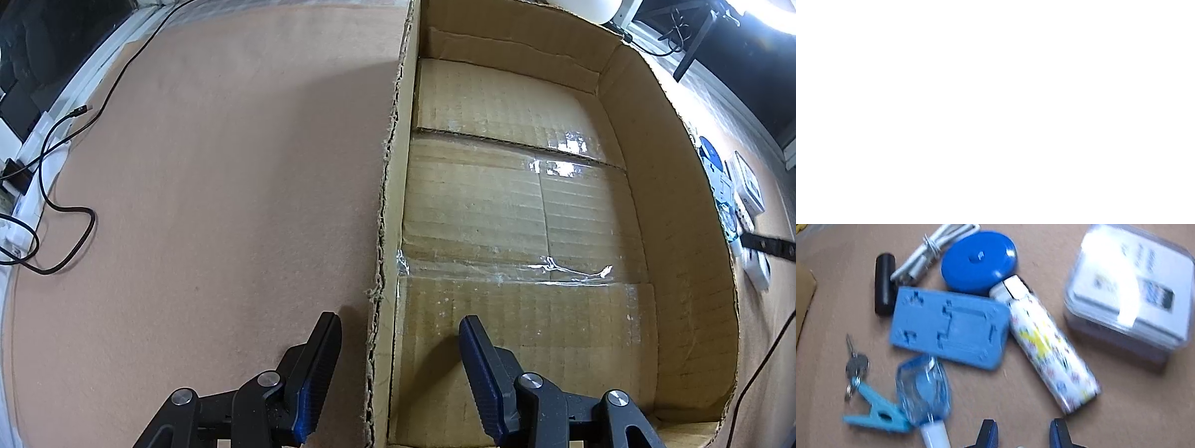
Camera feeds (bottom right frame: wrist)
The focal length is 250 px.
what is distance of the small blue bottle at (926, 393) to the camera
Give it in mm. I'd say 131 mm.
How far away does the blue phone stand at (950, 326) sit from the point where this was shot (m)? It's about 0.140 m away.
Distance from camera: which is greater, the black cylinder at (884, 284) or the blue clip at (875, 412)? The black cylinder is the more distant one.
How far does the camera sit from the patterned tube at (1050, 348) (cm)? Looks like 12.9 cm.
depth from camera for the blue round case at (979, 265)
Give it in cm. It's about 14.7 cm away.
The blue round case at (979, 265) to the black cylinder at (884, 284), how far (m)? Roughly 0.072 m.
